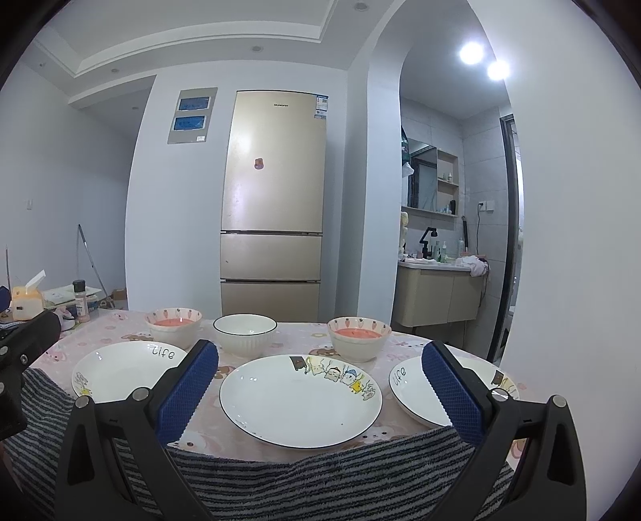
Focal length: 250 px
Looking through the camera, the spot at pixel column 205, row 411 is about 0.25 m away.
Seen from the camera, the spot at pixel column 480, row 347 lies at a depth of 1.75 m.
Between the spot at pixel column 456, row 249 and the spot at pixel column 480, row 347, the distance is 0.92 m.
In camera coordinates, the spot at pixel column 483, row 294 has a depth of 1.66 m.
In camera coordinates, the spot at pixel column 357, row 269 has a depth of 1.47 m.
The spot at pixel column 205, row 411 and the spot at pixel column 307, row 403 sit about 0.14 m from each other.
The camera sees the spot at pixel column 396, row 145 at a depth of 1.35 m.
